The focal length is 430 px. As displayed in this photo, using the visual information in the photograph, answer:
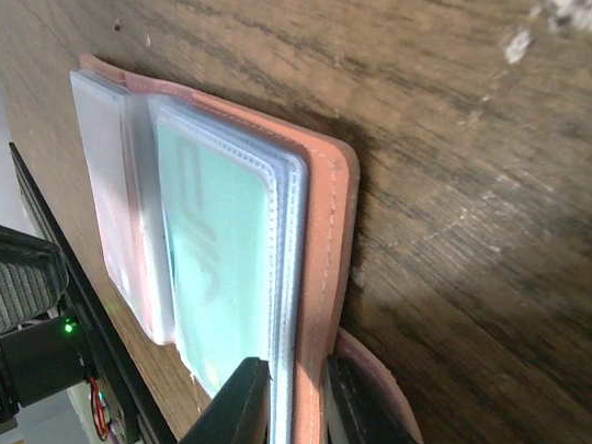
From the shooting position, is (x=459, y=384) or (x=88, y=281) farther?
(x=88, y=281)

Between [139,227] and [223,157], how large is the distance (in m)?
0.064

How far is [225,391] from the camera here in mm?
74

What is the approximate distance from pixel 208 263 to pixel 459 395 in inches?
2.74

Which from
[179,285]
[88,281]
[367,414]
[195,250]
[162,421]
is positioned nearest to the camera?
[367,414]

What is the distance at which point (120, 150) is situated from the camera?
0.136 metres

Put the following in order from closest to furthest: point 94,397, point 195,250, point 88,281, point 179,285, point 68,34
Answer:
point 195,250, point 179,285, point 68,34, point 88,281, point 94,397

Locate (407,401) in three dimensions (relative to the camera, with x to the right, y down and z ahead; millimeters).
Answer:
(22, 35, 83)

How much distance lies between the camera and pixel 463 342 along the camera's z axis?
0.069m

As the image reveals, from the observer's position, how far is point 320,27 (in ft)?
0.248

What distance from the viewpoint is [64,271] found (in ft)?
0.391

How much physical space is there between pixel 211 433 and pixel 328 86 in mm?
60

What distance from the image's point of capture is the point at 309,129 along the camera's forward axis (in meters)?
0.083

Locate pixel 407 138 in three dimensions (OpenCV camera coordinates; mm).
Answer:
(17, -13, 68)

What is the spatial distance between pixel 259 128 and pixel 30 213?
0.551m

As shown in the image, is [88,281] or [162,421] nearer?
[162,421]

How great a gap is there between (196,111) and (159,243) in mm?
53

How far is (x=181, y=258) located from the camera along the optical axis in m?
0.131

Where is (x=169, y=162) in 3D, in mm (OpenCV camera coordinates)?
(-35, -16, 119)

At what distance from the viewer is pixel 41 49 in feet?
0.821

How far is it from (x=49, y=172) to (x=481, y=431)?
36.0 cm

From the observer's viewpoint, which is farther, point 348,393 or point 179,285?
point 179,285

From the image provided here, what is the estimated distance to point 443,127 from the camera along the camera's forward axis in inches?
2.45
